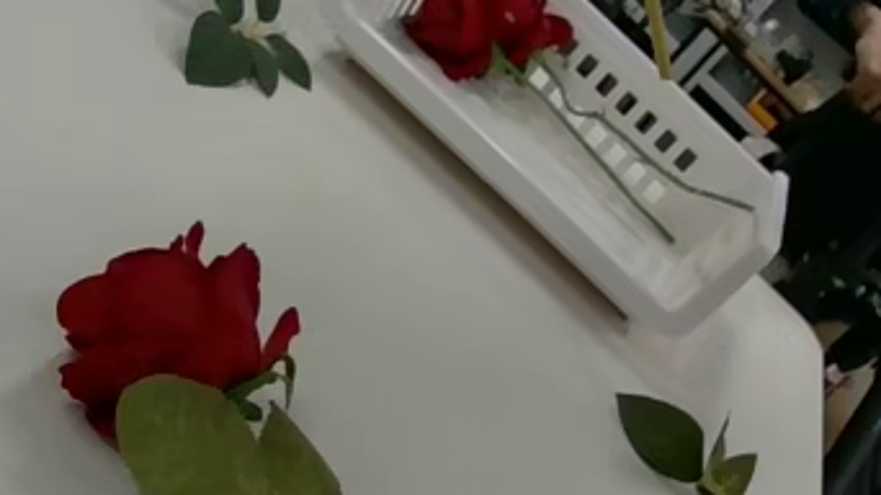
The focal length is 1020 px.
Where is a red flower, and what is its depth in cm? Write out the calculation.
Location: (163, 315)
Edges: (61, 369), (258, 288)
Apparent size = √((258 − 61)² + (369 − 288)²) = 213 px
Actual size ≈ 7.8 cm
Distance from the camera = focal length × actual size / apparent size = 1020 × 7.8 / 213 = 37.4 cm
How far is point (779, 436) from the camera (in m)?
0.815
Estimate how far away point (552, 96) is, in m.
0.947
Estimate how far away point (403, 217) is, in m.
0.644
